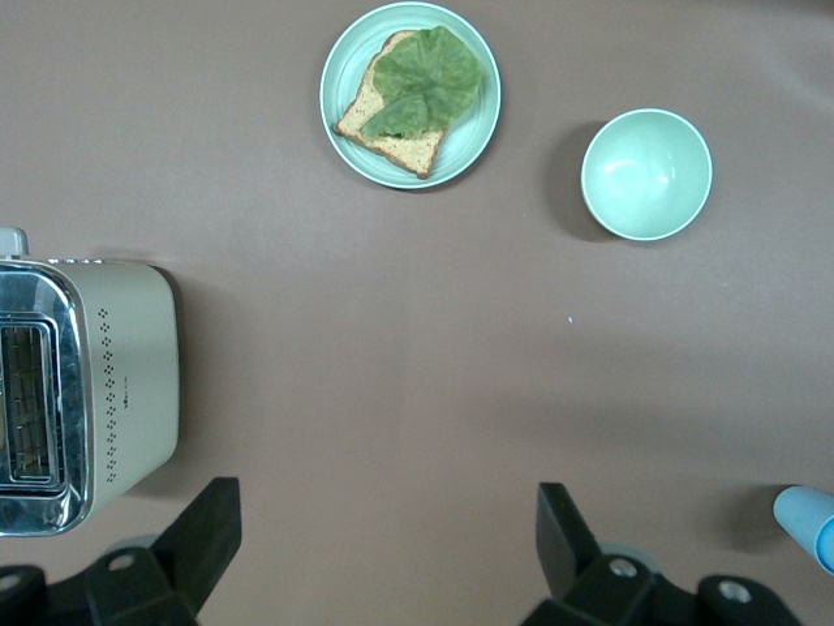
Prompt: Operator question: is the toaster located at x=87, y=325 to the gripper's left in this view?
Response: yes

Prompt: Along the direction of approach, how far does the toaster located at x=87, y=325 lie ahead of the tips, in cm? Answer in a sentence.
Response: For the fingertips to be even with the toaster located at x=87, y=325, the arm must advance 29.5 cm.

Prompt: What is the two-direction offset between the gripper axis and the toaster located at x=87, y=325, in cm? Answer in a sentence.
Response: In the gripper's own frame, pointing the fingers straight at the toaster located at x=87, y=325 calls for a shift of 29.3 cm left and 3.0 cm up.

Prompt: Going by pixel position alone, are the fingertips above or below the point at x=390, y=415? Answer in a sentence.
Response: In the photo, the fingertips are below the point at x=390, y=415.

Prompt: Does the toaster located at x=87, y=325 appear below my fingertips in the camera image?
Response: No.

